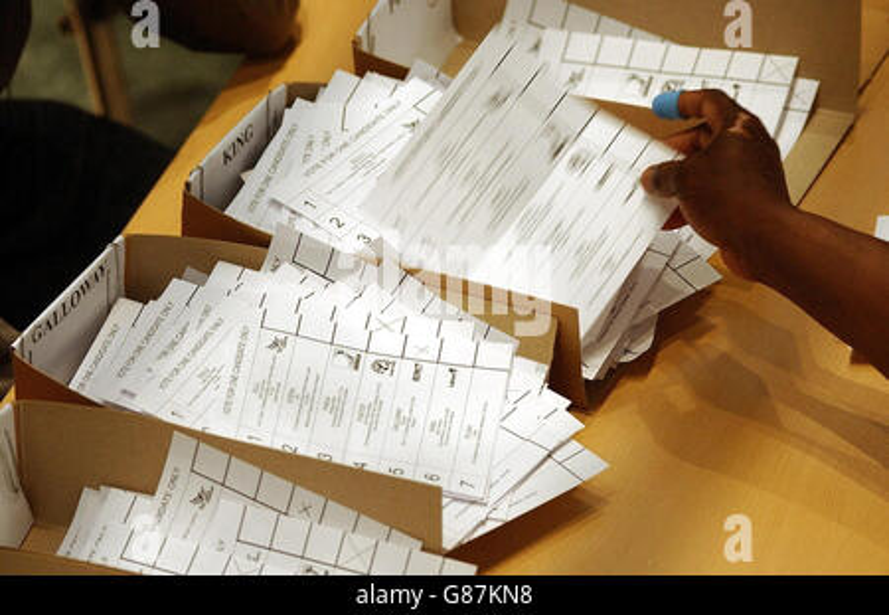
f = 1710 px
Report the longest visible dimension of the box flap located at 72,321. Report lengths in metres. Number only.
0.13
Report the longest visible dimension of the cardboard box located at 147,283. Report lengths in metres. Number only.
0.33
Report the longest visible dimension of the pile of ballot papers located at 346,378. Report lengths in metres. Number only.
0.38
